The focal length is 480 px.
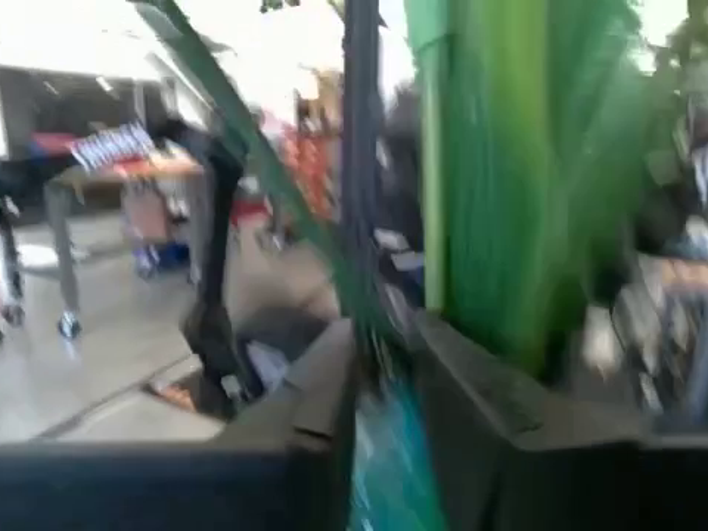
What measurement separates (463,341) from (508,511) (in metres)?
0.033

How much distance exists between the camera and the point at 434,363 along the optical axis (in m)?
0.087

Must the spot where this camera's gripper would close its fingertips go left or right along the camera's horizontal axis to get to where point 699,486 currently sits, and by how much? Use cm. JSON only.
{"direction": "right", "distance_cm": 2.0}

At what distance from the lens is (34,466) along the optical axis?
3.3 centimetres

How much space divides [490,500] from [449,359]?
0.075ft

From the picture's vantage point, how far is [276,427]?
0.060 meters

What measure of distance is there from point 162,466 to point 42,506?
0.010 metres

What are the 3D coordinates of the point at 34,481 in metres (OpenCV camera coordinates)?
(-0.023, 0.016, 0.033)

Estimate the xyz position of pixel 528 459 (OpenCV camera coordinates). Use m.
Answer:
(0.020, 0.022, 0.056)

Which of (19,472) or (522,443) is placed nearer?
(19,472)

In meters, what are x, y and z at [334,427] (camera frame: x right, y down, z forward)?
(-0.003, 0.021, 0.064)

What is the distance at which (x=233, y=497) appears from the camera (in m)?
0.034

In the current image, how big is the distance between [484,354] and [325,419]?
1.33 inches

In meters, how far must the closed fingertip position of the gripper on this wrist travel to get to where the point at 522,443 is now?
0.054

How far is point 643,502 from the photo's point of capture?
39mm

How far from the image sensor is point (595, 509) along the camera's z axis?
0.147 feet

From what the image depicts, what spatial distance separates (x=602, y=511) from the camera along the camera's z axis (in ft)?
0.144

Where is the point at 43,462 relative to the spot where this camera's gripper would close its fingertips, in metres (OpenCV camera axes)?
(-0.027, -0.003, -0.076)

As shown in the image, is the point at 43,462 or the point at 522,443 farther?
the point at 522,443

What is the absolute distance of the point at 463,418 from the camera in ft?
0.245

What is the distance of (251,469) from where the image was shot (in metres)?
0.034
